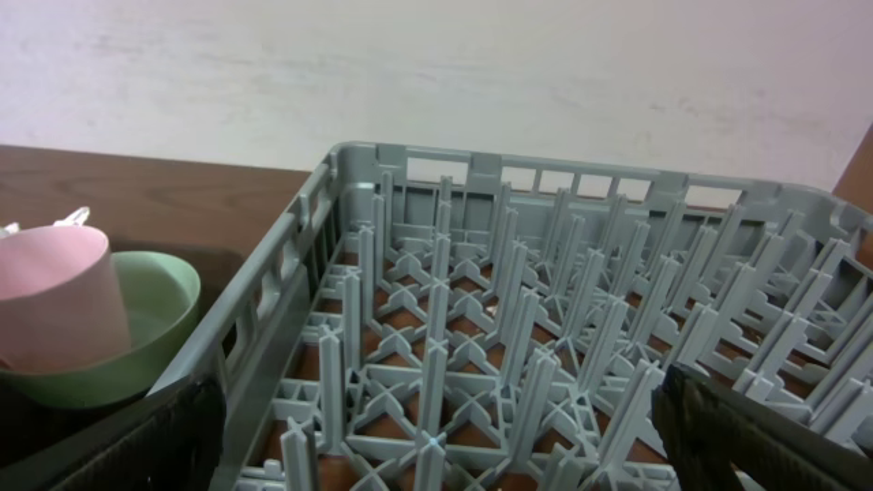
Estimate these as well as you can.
Depth-wise, along the approach, the pink cup lies in front of the fingers by 5.0 inches.
The lateral shift required before the jaws line up with the pink cup is 8.0 inches left.
